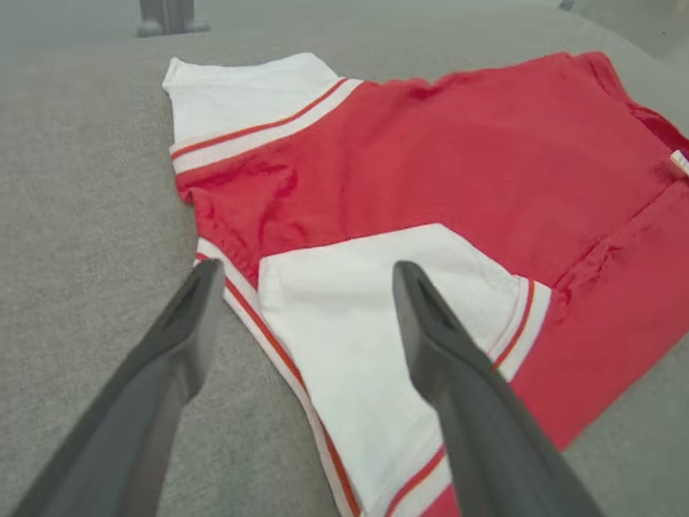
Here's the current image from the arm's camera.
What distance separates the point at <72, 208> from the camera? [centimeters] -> I'd say 21.4 centimeters.
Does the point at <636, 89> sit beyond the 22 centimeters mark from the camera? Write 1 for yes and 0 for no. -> 1
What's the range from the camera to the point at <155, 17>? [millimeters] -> About 597 millimeters.
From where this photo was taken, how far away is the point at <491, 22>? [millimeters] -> Looks like 516 millimeters.
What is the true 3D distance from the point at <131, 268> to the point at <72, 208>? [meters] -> It comes to 0.054 meters.
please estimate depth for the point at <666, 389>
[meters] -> The point at <666, 389> sits about 0.258 meters away.
